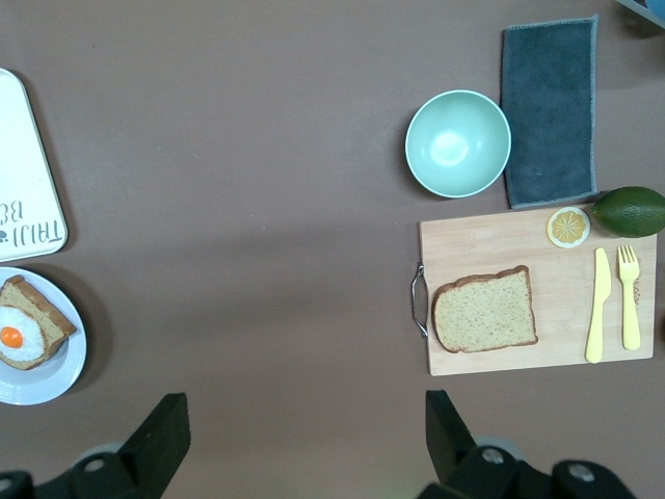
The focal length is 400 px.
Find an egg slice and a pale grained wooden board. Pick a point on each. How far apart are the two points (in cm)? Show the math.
Egg slice: pixel (22, 340), depth: about 57.4 cm
Pale grained wooden board: pixel (490, 243), depth: about 57.0 cm
Difference across the image: about 68.7 cm
Depth difference = 57.4 - 57.0 = 0.4 cm
Straight-line distance = sqrt(difference across the image^2 + depth difference^2) = sqrt(68.7^2 + 0.4^2) = 68.7 cm
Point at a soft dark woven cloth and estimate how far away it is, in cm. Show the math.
Pixel: (548, 67)
Opposite edges: (549, 22), (549, 204)
Size in the image = 204 - 22 = 182 px
Physical size: about 23.8 cm
Depth = focal length * physical size / size in the image = 400 * 23.8 / 182 = 52.3 cm
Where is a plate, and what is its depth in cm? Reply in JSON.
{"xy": [37, 385], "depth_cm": 61.0}
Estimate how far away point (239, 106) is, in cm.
55.7
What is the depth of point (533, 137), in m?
0.55
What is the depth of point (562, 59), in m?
0.53
